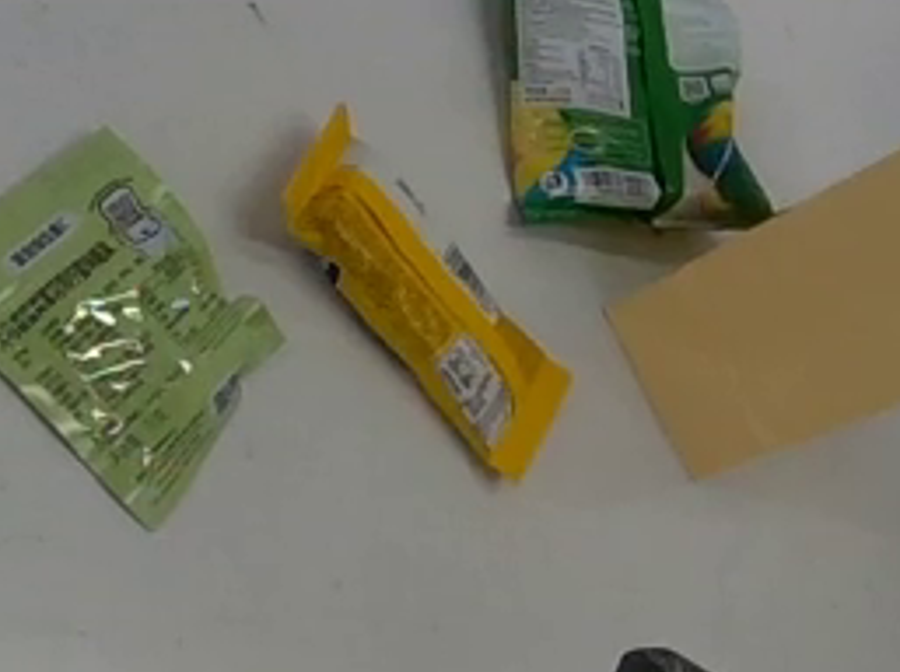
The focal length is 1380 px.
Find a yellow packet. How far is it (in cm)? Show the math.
Location: (492, 383)
Endpoints: (307, 157), (541, 436)
Size in pixels = √((541 − 307)² + (436 − 157)²) = 364 px
True size ≈ 13.5 cm
Depth = focal length × true size / size in pixels = 1380 × 13.5 / 364 = 51.2 cm
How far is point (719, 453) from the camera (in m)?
0.551
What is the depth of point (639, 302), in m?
0.552
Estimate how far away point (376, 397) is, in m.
0.489
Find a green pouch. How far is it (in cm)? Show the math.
Location: (78, 281)
Endpoints: (6, 198), (222, 427)
Size in pixels = √((222 − 6)² + (427 − 198)²) = 315 px
True size ≈ 9.9 cm
Depth = focal length × true size / size in pixels = 1380 × 9.9 / 315 = 43.4 cm
